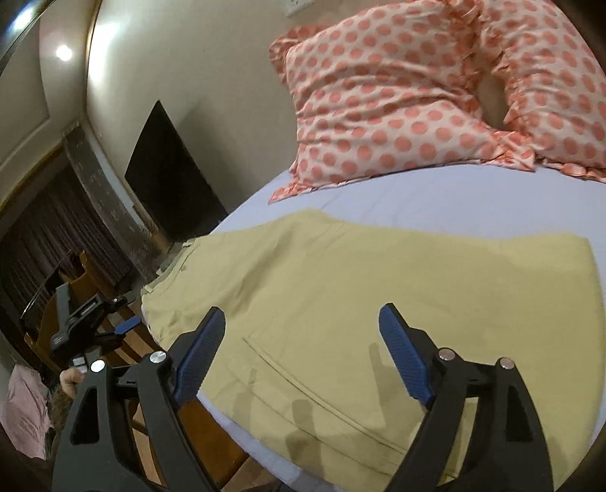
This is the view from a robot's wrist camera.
Input: i need the depth for point (206, 120)
Use a full sentence.
Output: From the look of it, point (206, 120) is 856 millimetres from the camera.
Input: Using depth, how far is point (485, 141) from point (400, 238)? Use a full sentence.
Output: In the real scene, point (485, 141) and point (400, 238) are separated by 258 millimetres, point to point.
Input: I need to know which of point (400, 238) and point (303, 378) is farther from the camera. Use a full sentence.
Output: For point (400, 238) versus point (303, 378), the deeper object is point (400, 238).
